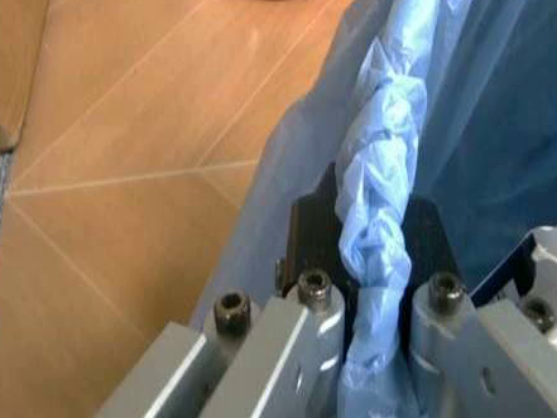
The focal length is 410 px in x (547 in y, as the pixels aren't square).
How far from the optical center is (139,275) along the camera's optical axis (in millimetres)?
443

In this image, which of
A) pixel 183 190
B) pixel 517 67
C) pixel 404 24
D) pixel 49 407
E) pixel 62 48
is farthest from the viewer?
pixel 62 48

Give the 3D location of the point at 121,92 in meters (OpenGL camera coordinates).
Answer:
(-0.195, 0.110, -0.534)

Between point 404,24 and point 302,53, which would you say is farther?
point 302,53

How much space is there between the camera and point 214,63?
1.839 feet

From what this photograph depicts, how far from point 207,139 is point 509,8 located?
0.396 metres

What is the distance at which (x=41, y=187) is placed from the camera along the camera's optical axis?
1.575 ft

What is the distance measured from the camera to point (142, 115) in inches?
20.57

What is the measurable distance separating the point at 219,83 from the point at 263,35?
0.301ft

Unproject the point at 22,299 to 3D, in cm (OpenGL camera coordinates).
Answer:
(-24.9, -6.6, -43.1)

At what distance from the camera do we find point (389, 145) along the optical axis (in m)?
0.097

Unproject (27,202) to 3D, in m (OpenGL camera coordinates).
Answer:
(-0.270, 0.006, -0.473)

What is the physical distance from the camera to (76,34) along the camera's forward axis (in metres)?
0.567

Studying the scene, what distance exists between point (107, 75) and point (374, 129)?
520 mm

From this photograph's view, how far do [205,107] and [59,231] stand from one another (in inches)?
7.58

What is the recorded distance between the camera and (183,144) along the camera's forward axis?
50.8cm

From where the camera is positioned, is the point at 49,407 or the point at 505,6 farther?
the point at 49,407

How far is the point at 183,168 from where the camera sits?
0.494 metres

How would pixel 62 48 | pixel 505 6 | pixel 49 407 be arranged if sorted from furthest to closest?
pixel 62 48, pixel 49 407, pixel 505 6

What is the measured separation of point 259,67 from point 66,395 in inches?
14.14

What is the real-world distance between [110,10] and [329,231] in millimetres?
575

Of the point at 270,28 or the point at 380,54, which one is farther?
the point at 270,28

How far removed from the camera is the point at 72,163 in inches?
19.40
